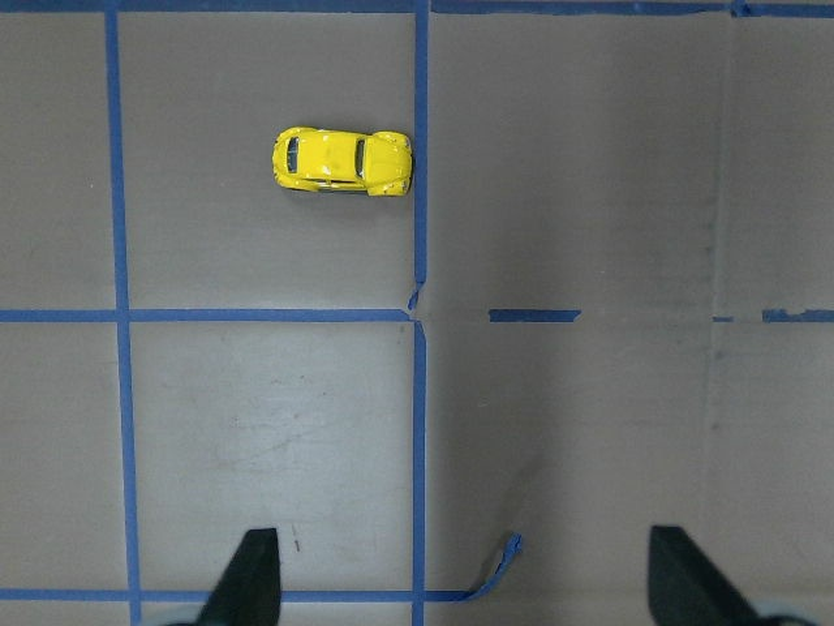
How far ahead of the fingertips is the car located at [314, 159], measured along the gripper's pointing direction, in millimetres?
297 millimetres

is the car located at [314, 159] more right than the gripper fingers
no

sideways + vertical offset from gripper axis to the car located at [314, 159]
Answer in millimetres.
left: 90 millimetres, up: 141 millimetres

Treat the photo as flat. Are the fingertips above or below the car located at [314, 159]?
below

